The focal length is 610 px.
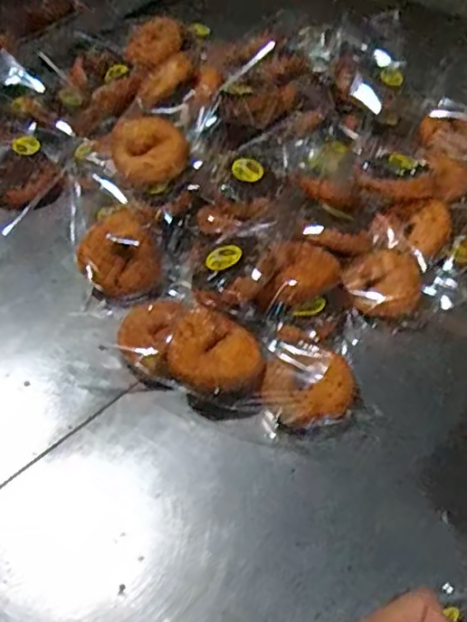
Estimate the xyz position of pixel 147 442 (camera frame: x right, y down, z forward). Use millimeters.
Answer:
(-89, 136, 620)

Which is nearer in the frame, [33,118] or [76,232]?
[76,232]

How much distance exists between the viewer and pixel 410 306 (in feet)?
2.326

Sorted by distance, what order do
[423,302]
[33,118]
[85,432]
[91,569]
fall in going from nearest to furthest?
[91,569]
[85,432]
[423,302]
[33,118]

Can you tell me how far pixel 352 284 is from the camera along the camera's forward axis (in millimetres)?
713

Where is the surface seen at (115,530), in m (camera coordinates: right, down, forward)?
(-0.111, 0.207, 0.562)

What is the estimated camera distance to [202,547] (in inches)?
21.56

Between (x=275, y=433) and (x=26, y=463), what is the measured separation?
25.7 cm

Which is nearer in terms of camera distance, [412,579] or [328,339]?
[412,579]

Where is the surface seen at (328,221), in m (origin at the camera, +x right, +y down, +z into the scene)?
(0.112, -0.104, 0.740)

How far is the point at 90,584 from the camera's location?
0.533 meters

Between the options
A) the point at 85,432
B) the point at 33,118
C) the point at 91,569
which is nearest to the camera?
the point at 91,569

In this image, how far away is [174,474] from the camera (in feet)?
1.955

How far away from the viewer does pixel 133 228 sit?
732mm

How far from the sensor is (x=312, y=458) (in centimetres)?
61.2

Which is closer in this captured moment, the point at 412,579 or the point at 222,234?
the point at 412,579

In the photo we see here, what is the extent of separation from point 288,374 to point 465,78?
69.72 inches

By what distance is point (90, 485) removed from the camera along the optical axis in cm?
59.1

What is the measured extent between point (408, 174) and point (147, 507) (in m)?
0.520

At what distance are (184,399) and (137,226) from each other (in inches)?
8.88

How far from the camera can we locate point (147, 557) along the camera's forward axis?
0.546 metres

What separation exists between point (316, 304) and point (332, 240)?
8.8 cm

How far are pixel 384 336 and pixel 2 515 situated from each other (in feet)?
1.448
